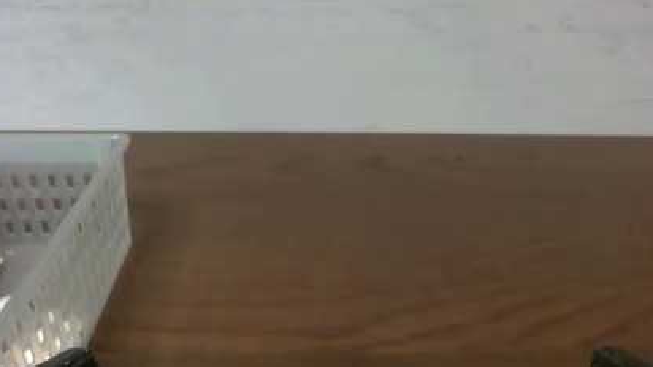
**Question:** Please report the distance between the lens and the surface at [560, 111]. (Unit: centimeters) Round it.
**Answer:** 63 cm

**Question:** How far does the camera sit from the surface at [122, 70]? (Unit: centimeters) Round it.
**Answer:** 58 cm

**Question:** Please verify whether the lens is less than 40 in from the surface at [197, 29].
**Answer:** Yep

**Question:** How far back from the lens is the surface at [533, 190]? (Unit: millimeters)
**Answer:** 522 mm

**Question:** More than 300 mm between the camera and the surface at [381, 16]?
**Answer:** Yep

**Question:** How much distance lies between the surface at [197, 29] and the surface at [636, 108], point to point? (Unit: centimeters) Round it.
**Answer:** 54 cm

